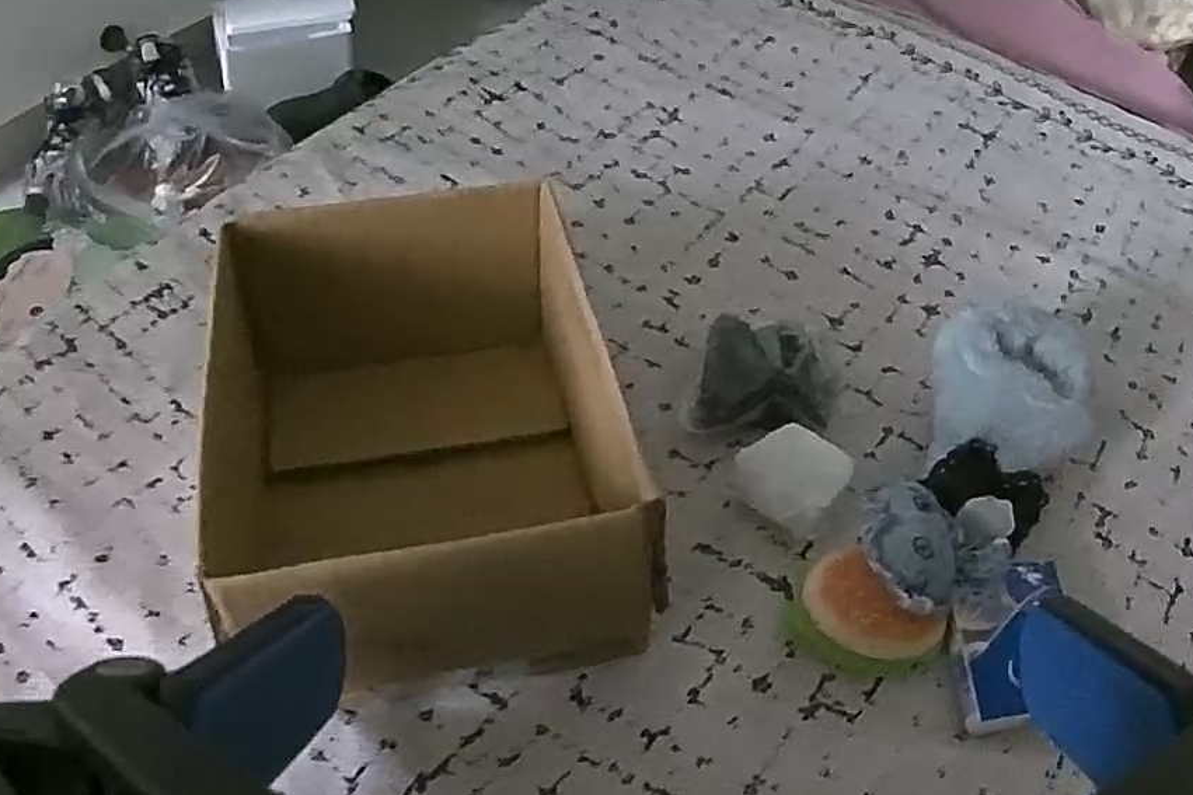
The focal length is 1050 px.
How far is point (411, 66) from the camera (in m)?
1.545
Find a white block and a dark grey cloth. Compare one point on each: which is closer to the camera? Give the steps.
White block: pixel (794, 474), depth ≈ 43.3 cm
Dark grey cloth: pixel (763, 376), depth ≈ 47.8 cm
Depths: 43.3 < 47.8
Closer: white block
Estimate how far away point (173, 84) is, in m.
1.289
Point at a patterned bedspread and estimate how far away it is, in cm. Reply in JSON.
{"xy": [980, 208], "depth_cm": 64.3}
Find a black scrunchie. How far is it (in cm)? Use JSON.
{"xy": [987, 481], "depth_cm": 42.8}
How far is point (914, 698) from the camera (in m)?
0.399
